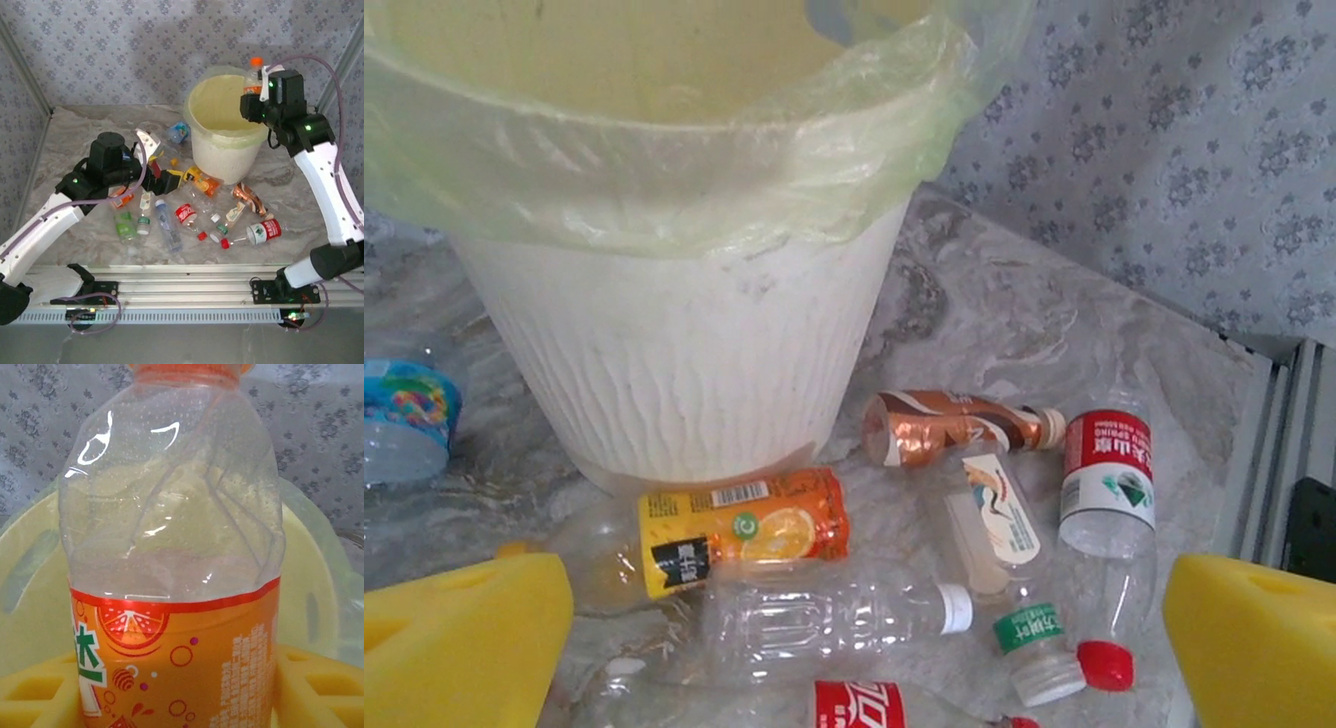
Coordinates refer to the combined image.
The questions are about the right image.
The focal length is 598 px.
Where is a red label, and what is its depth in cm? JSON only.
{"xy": [857, 706], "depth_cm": 30.0}
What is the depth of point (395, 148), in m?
0.19
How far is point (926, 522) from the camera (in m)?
0.44
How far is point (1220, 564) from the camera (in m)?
0.08
